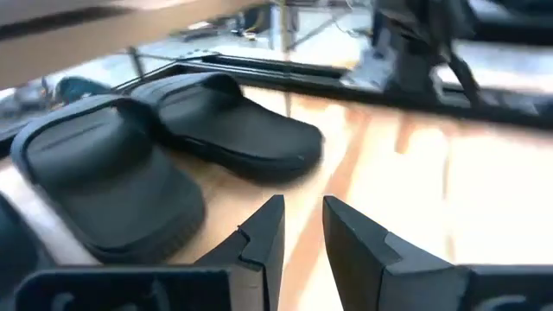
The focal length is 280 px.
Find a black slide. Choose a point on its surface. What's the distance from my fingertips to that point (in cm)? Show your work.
Where the fingertips would meet: at (304, 207), depth ≈ 11.0 cm
Black slide: at (125, 199), depth ≈ 20.4 cm
Forward = object depth − fingertip depth = 20.4 − 11.0 = 9.4 cm
Right of the fingertips ≈ -12.2 cm
Down from the fingertips ≈ 1.2 cm
Straight-line distance = √(forward² + right² + down²) = √(9.4² + (-12.2)² + 1.2²) = 15.4 cm
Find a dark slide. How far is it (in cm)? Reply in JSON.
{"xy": [26, 258], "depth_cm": 16.6}
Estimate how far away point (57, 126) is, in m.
0.241
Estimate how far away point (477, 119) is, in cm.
32.0
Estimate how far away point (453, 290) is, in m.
0.037
